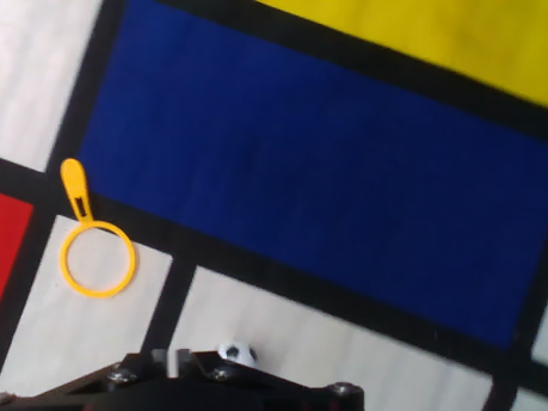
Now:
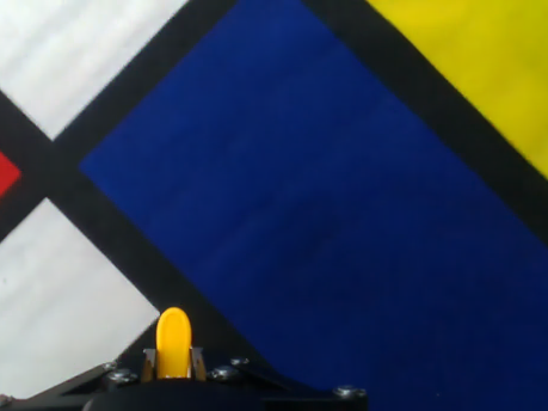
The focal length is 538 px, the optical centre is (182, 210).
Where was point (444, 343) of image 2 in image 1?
[411, 257]
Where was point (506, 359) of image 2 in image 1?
[459, 250]
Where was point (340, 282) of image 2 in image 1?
[320, 245]
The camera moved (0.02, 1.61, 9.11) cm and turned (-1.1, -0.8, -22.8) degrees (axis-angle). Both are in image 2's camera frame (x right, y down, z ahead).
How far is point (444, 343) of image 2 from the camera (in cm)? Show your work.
In image 1: (411, 257)
Lens distortion: small
Corrected for the turn = (411, 257) rotated by (1.1, 0.8, 22.8) degrees = (385, 334)
Disparity in x = 385 - 444 = -59 px
Pixels from centre = 385 - 182 = 203 px
Depth = (focal length × move right - pixels from centre × move ahead) / disparity = (538 × 0.02 - 203 × 9.11) / (-59) = (10.76 - 1849.33) / (-59) = -1838.57 / (-59) = 31.2 cm
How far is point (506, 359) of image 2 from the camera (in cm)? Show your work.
In image 1: (459, 250)
Lens distortion: small
Corrected for the turn = (459, 250) rotated by (1.1, 0.8, 22.8) degrees = (432, 346)
Disparity in x = 432 - 506 = -74 px
Pixels from centre = 432 - 182 = 250 px
Depth = (focal length × move right - pixels from centre × move ahead) / disparity = (538 × 0.02 - 250 × 9.11) / (-74) = (10.76 - 2277.5) / (-74) = -2266.74 / (-74) = 30.6 cm
